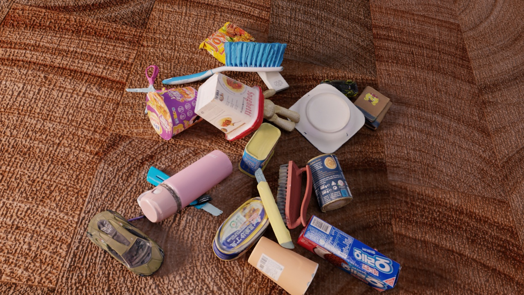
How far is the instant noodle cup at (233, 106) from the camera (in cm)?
82.9
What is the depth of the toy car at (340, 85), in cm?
102.1
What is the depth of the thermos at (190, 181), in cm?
76.6
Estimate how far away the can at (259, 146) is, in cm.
84.6
